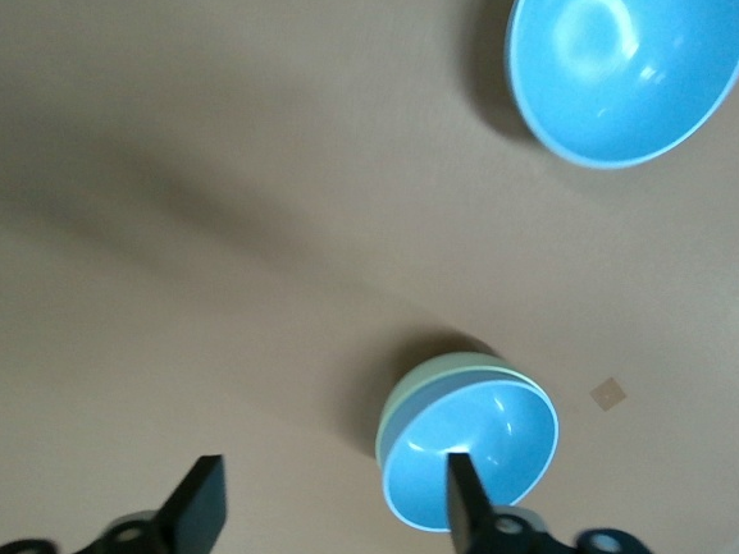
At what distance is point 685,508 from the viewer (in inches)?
19.41

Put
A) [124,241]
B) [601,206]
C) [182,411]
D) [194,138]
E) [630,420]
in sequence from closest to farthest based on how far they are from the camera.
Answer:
1. [194,138]
2. [124,241]
3. [601,206]
4. [182,411]
5. [630,420]

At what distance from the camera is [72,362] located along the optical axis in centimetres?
36.1

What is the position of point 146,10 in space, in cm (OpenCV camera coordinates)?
(-12.6, -15.0, 27.9)

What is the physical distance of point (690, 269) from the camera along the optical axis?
1.258 ft

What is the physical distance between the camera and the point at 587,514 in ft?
1.581

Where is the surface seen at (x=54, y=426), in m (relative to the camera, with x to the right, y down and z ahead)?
(-0.246, 0.117, 0.381)

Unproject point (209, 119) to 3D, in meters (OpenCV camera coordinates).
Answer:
(-0.098, -0.097, 0.305)

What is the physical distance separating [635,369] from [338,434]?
10.12 inches

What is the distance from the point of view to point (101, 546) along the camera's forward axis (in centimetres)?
10.5

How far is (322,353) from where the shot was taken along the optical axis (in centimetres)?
38.0

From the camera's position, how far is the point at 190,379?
37.7cm

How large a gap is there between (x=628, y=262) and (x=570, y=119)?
0.438ft

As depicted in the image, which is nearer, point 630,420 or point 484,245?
point 484,245

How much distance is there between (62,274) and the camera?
1.097 feet

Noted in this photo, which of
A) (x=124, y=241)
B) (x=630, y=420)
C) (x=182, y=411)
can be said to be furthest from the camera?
(x=630, y=420)

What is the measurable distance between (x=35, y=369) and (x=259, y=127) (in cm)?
24.5

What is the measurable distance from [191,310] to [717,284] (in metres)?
0.407

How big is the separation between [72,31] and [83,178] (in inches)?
3.30

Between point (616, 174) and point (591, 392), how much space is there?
0.187 meters

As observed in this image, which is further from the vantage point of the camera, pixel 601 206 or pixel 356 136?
pixel 601 206

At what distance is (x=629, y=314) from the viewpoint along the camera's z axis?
394mm

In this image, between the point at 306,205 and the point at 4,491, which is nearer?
the point at 306,205
